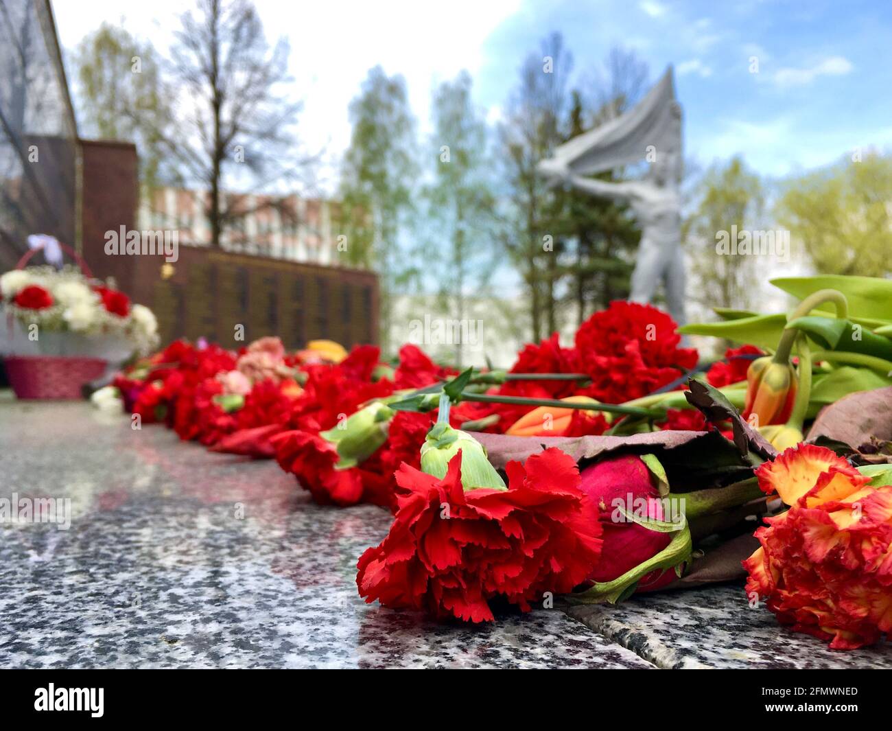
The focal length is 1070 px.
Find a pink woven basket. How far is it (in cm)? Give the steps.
Position in the image: (51, 375)
Edges: (9, 377), (104, 371)
Size in pixels = √((104 - 9)² + (377 - 371)²) = 95 px
Real size ≈ 22.0 cm
Distance = focal length · real size / size in pixels = 1070 · 22.0 / 95 = 247.8 cm
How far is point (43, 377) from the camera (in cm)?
244.4
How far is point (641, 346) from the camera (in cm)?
134.1
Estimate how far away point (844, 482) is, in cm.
116.6
